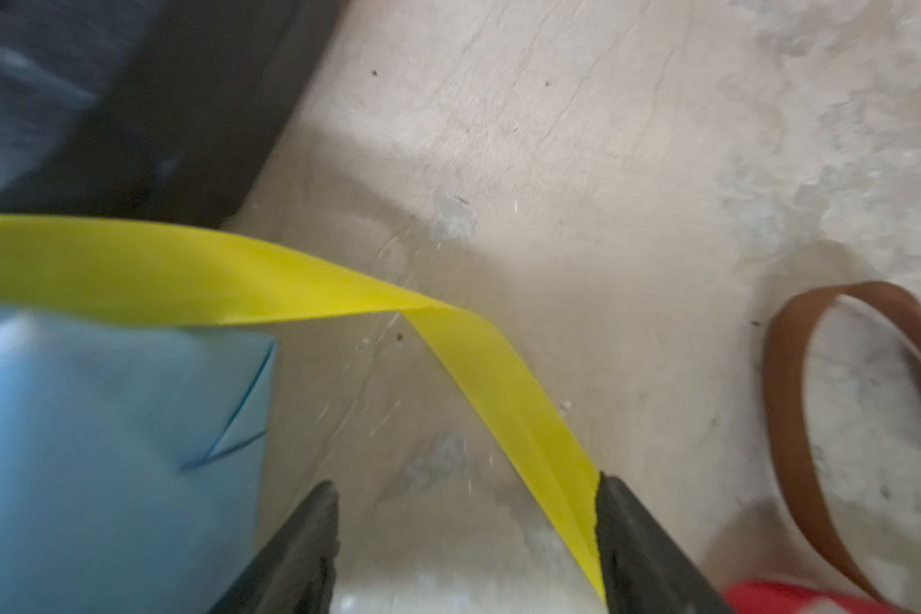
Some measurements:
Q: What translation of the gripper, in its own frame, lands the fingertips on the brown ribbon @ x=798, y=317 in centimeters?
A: Right 10.7 centimeters, then up 1.4 centimeters, then forward 5.1 centimeters.
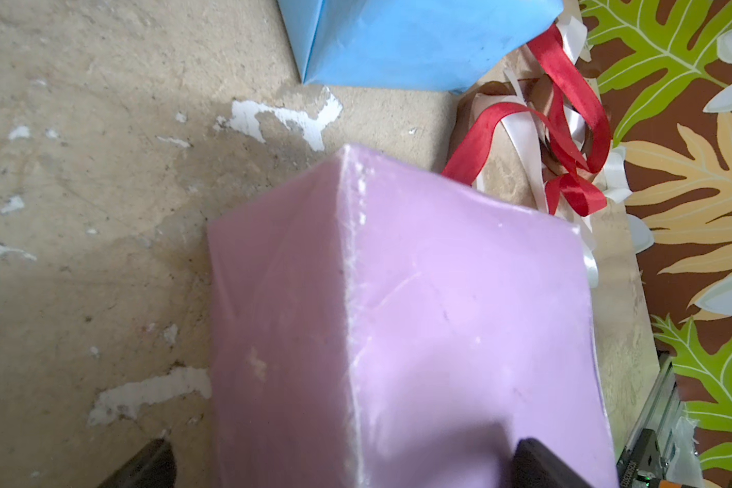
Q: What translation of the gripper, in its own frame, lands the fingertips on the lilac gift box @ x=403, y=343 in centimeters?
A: Right 1.2 centimeters, then up 4.1 centimeters, then back 0.4 centimeters.
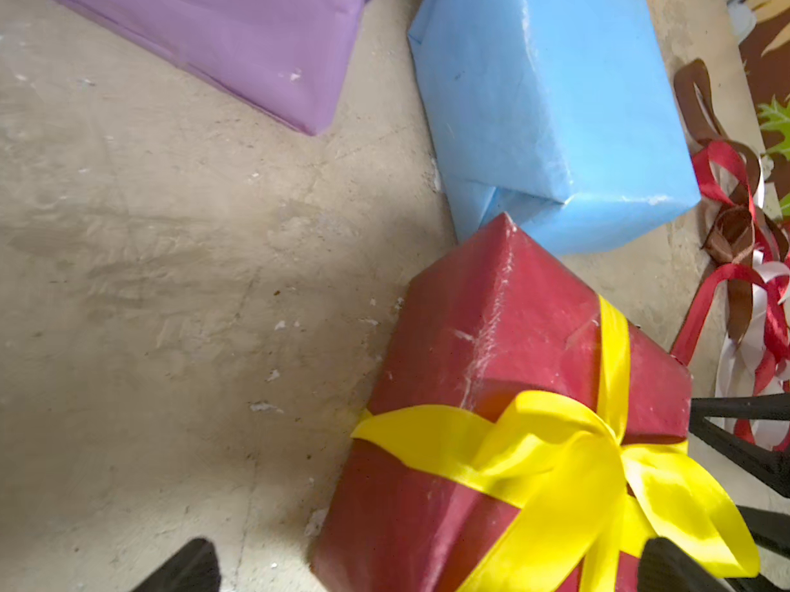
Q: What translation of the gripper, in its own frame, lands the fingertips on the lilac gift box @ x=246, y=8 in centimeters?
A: Left 6.6 centimeters, then up 11.1 centimeters, then forward 11.9 centimeters.
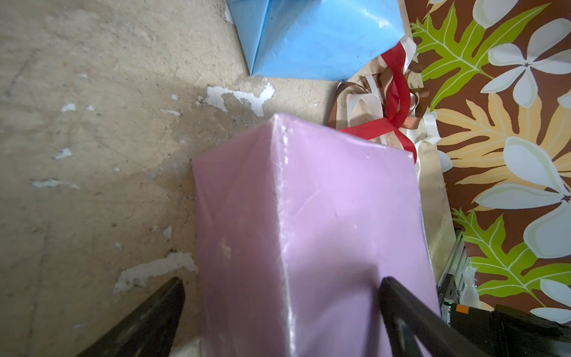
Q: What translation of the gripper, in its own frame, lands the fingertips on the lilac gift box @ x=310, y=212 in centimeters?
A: Right 0.9 centimeters, then up 4.6 centimeters, then back 0.6 centimeters.
